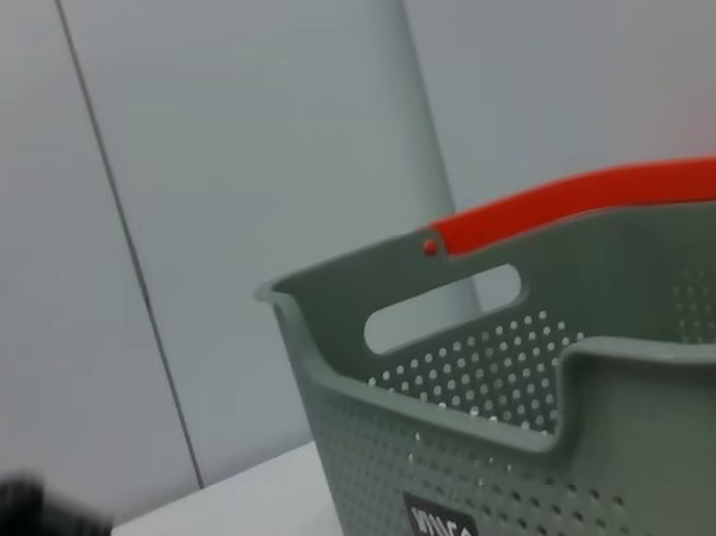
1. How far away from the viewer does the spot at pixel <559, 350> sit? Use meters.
0.650 m
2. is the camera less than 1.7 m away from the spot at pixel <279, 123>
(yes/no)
yes
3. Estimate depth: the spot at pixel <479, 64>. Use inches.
32.5 in
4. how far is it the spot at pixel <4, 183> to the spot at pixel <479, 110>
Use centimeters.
38.6 cm
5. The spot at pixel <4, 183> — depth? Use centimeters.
80.7 cm
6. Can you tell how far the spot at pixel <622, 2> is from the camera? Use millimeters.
653 mm
